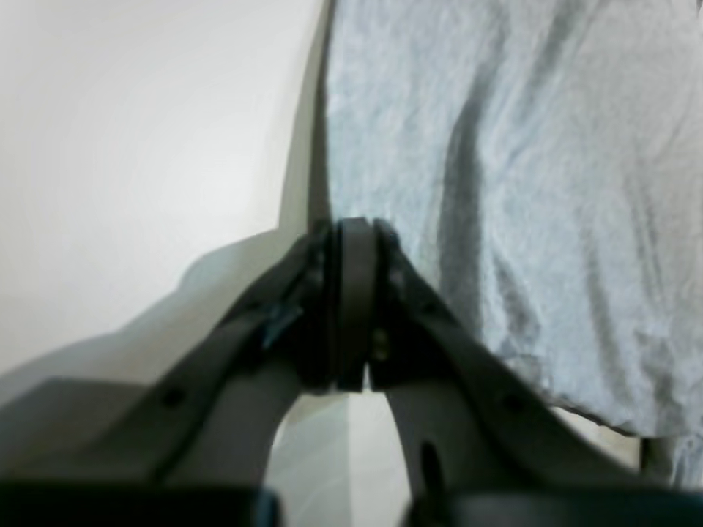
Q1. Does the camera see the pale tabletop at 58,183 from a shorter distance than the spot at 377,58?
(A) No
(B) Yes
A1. (B)

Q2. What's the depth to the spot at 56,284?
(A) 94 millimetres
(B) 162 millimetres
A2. (A)

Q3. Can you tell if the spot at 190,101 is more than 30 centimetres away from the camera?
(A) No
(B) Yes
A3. (A)

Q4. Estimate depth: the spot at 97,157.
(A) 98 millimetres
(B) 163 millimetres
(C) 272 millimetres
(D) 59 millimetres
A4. (A)

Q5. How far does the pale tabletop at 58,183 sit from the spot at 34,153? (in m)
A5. 0.008 metres

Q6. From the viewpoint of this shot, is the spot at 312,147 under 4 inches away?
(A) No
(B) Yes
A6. (A)

